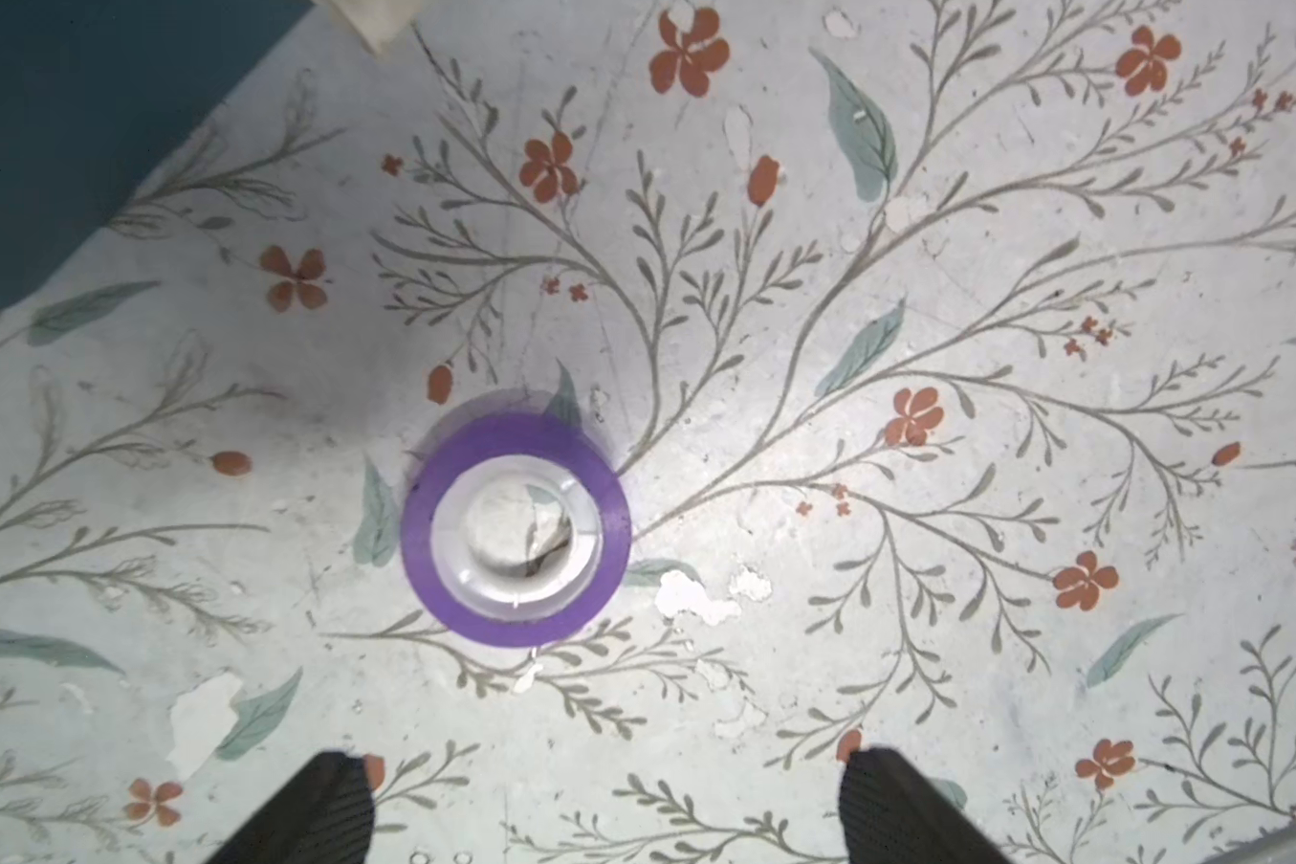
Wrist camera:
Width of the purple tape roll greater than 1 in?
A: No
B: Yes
B

